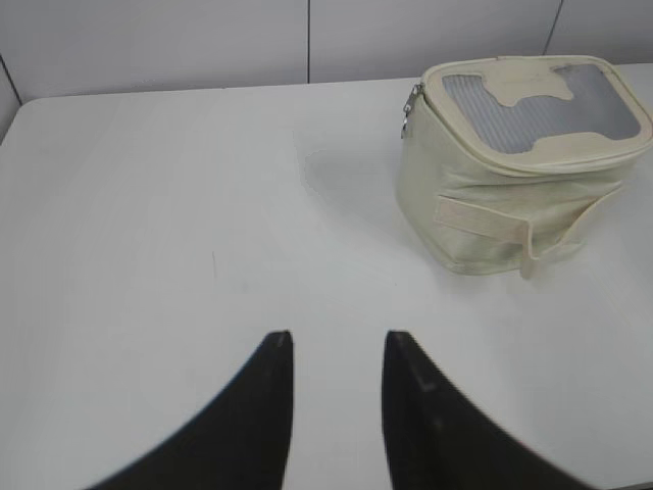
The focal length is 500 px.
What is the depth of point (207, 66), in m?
0.699
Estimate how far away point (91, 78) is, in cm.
67.2
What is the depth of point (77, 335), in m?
0.411
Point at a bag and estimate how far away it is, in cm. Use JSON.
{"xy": [510, 195], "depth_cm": 40.7}
